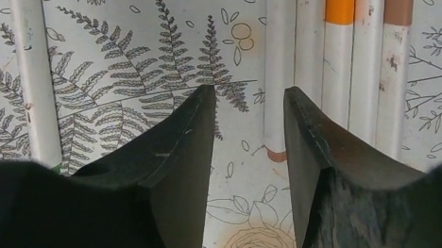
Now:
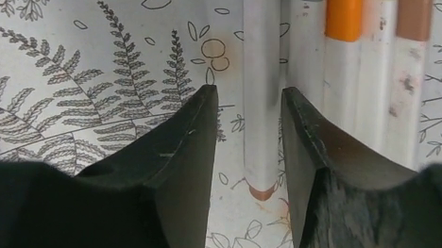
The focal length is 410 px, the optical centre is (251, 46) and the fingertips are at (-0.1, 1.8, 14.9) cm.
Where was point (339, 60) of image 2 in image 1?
[335, 41]
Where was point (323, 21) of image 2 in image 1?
[323, 8]
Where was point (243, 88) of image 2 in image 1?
[264, 65]
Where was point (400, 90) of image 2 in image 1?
[387, 67]
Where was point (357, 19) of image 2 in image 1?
[350, 7]
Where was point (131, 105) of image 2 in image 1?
[171, 78]
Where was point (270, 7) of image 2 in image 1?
out of view
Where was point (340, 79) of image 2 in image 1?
[336, 57]
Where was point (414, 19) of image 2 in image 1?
[398, 8]
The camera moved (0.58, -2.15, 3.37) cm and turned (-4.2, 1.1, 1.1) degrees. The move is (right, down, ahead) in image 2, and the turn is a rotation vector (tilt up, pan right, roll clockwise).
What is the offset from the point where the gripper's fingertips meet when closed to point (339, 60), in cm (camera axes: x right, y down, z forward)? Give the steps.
In image 1: (335, 41)
Lens distortion: small
Corrected for the turn = (335, 41) rotated by (4.2, -1.1, -1.1) degrees = (327, 9)
Disparity in y = 9 − 60 = -51 px
Pixels from centre = 9 − 46 = -37 px
Depth = (focal length × move down − pixels from centre × move ahead) ÷ disparity = (410 × (-2.15) − (-37) × 3.37) ÷ (-51) = (-881.5 − (-124.69)) ÷ (-51) = -756.81 ÷ (-51) = 14.8 cm
Right of the camera = (x − centre x) × depth ÷ focal length = (339 − 251) × 14.8 ÷ 410 = 3.2 cm
Down from the camera = (y − centre y) × depth ÷ focal length = (60 − 46) × 14.8 ÷ 410 = 0.5 cm
From the fingertips = (right, down, depth) − fingertips = (3.2, 0.5, 14.8) − (-0.1, 1.8, 14.9) = (3.3, -1.3, -0.1) cm
Between the fingers? maybe
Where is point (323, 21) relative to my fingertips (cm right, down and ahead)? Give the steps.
In image 1: (323, 8)
Lens distortion: small
Corrected for the turn = (323, 8) rotated by (4.2, -1.1, -1.1) degrees = (315, -24)
Disparity in y = -24 − 21 = -45 px
Pixels from centre = -24 − 46 = -70 px
Depth = (focal length × move down − pixels from centre × move ahead) ÷ disparity = (410 × (-2.15) − (-70) × 3.37) ÷ (-45) = (-881.5 − (-235.9)) ÷ (-45) = -645.6 ÷ (-45) = 14.3 cm
Right of the camera = (x − centre x) × depth ÷ focal length = (323 − 251) × 14.3 ÷ 410 = 2.5 cm
Down from the camera = (y − centre y) × depth ÷ focal length = (21 − 46) × 14.3 ÷ 410 = -0.9 cm
From the fingertips = (right, down, depth) − fingertips = (2.5, -0.9, 14.3) − (-0.1, 1.8, 14.9) = (2.6, -2.7, -0.6) cm
Between the fingers? no
